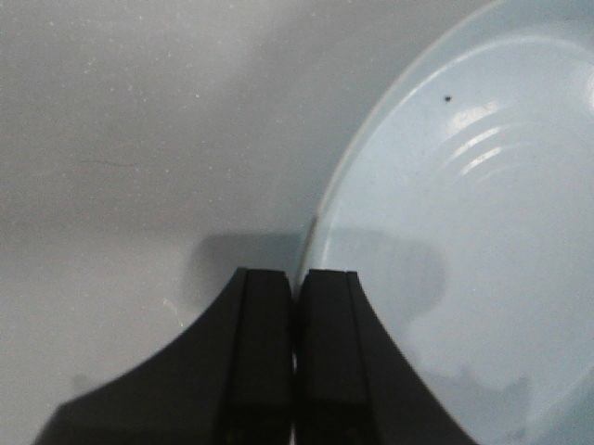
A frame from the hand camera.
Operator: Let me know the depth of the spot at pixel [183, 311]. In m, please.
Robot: Depth: 0.156 m.
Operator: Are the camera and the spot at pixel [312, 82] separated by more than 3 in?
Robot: yes
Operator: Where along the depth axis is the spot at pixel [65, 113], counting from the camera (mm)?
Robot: Looks like 128 mm.
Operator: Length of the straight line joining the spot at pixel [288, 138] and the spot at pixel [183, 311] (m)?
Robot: My estimate is 0.069 m.
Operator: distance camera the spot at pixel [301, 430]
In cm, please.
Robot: Roughly 7.7 cm.
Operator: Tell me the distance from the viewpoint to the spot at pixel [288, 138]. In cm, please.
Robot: 14.6 cm from the camera.
